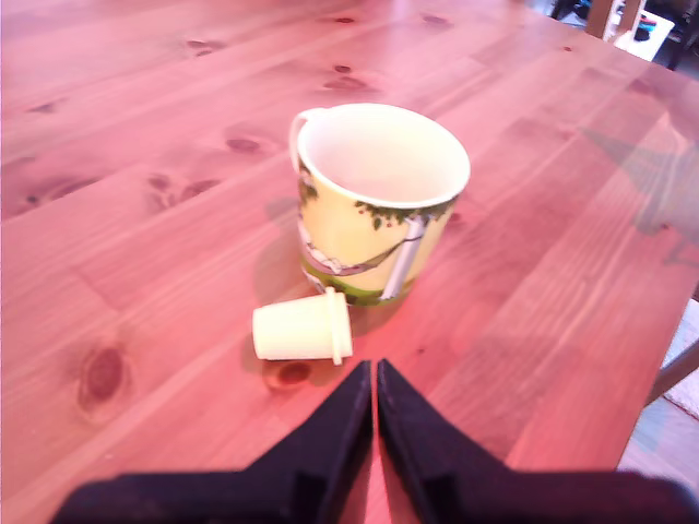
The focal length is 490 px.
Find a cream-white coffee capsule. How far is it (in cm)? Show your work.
Position in the image: (304, 328)
Opposite edges: (253, 333), (349, 324)
Size in the image = √((349 − 253)² + (333 − 324)²) = 96 px
Actual size ≈ 4.5 cm
Distance = focal length × actual size ÷ size in the image = 490 × 4.5 ÷ 96 = 23.0 cm
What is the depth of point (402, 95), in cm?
43.4
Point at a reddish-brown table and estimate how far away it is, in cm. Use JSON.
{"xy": [131, 217], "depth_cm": 28.9}
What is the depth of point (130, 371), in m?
0.23
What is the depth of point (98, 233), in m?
0.28
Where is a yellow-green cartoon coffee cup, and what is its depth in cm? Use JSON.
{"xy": [377, 209], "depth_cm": 21.1}
